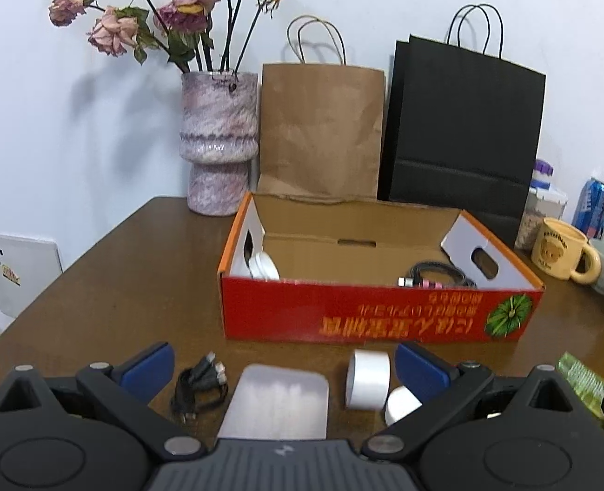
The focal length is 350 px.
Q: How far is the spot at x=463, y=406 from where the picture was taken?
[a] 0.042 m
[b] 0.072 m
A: [b]
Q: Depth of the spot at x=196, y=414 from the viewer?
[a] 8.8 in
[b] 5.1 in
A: [a]
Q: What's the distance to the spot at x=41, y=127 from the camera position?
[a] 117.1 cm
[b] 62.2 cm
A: [b]
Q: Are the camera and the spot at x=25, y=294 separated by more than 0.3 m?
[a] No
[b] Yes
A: [b]
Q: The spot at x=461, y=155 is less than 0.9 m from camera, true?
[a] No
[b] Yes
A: [b]
